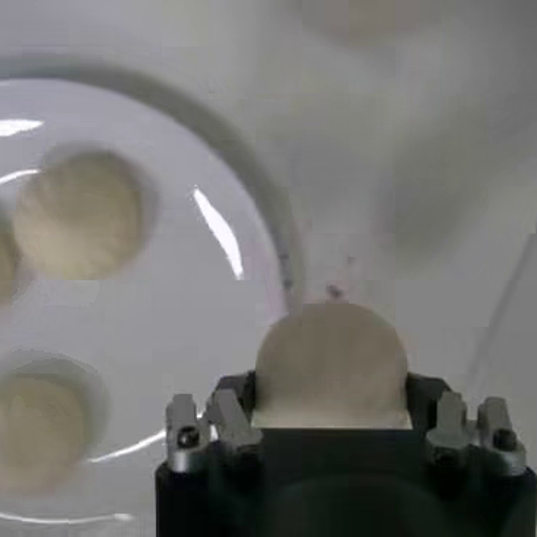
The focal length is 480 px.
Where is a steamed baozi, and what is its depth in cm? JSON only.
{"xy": [76, 212], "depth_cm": 30.8}
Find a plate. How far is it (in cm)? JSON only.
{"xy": [231, 235], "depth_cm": 35.8}
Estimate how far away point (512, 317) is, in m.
0.44
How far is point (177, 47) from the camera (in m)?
0.34
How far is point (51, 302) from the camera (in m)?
0.34
